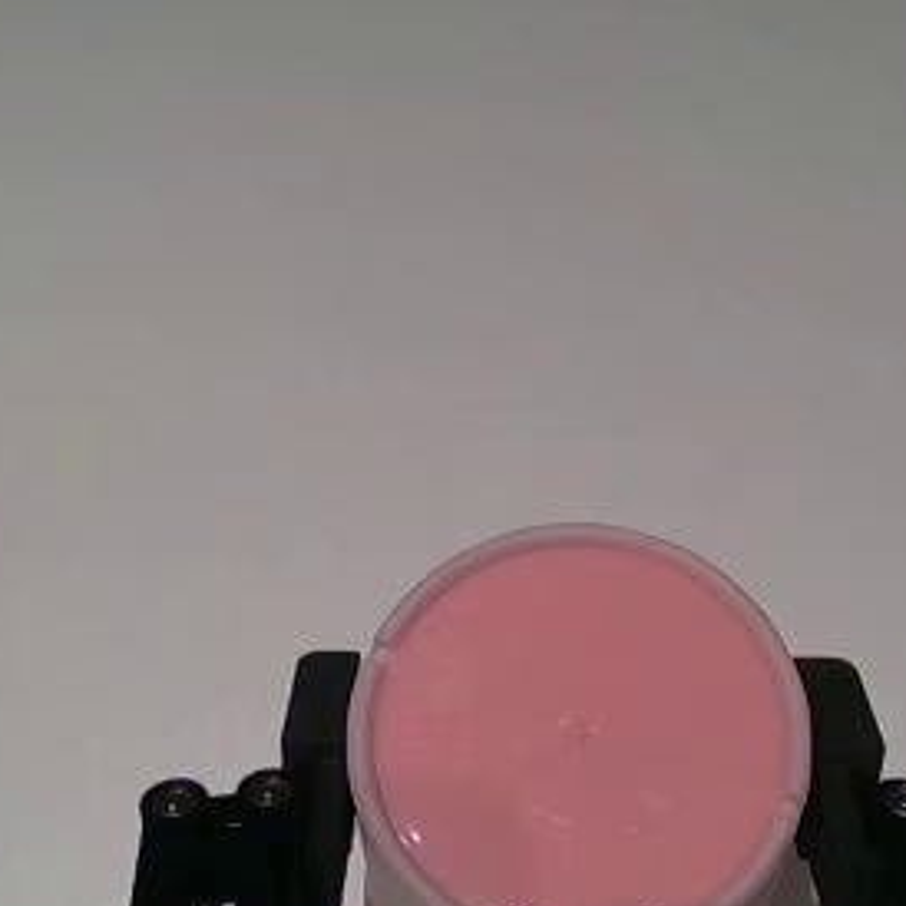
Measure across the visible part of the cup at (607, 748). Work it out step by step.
Actual size ≈ 5.5 cm
Edges: (348, 751), (811, 747)
Size in the image = √((811 − 348)² + (751 − 747)²) = 463 px
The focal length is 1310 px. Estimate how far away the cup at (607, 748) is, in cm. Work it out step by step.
Depth = focal length × actual size / size in the image = 1310 × 5.5 / 463 = 15.6 cm
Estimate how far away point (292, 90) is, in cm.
34.0
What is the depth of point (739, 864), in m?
0.147
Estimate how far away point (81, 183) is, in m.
0.335
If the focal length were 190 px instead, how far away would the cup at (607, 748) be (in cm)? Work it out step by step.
Depth = focal length × actual size / size in the image = 190 × 5.5 / 463 = 2.3 cm
